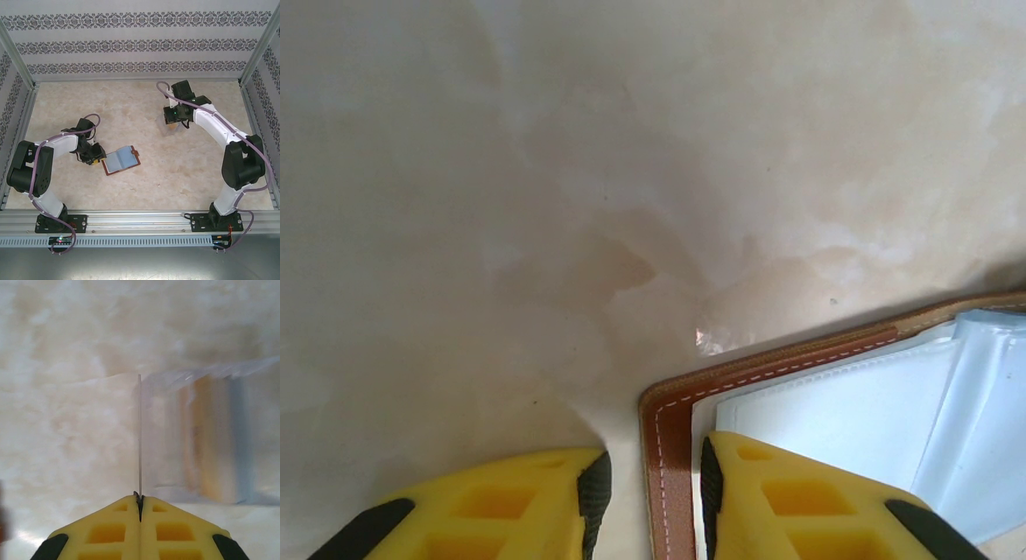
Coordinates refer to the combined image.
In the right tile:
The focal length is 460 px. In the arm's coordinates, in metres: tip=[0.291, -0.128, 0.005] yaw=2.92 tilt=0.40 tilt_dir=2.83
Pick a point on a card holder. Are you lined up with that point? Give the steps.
Card holder: pixel (828, 401)
Spot straight below the gripper: (649, 451)
Offset right in the picture ≈ 0.043 m
Offset up in the picture ≈ 0.002 m
Picture right, in the arm's axes = (cos(yaw), sin(yaw)) = (cos(2.92), sin(2.92)) = (-0.976, 0.220)
Picture up, in the arm's axes = (-sin(yaw), cos(yaw)) = (-0.220, -0.976)
Move = offset right × picture right + offset up × picture up = 0.043 × (-0.976, 0.220) + 0.002 × (-0.220, -0.976) = (-0.042, 0.008) m
Target = tip + move = (0.291, -0.128) + (-0.042, 0.008) = (0.249, -0.120) m
Length of the move = √((-0.042)² + 0.008²) = 0.043 m
Lined up (within 0.02 m)? 0.043 ≥ 0.02, so no
